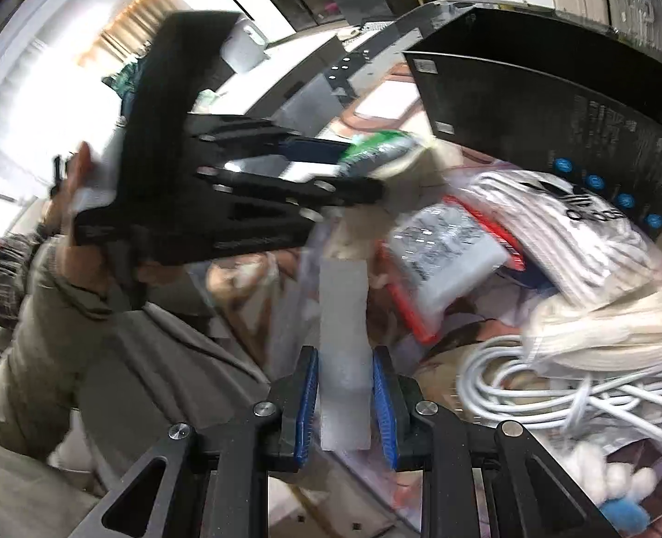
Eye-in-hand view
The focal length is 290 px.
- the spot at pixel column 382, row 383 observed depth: 9 centimetres
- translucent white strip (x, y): column 344, row 299
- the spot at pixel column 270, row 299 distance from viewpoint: 19 centimetres
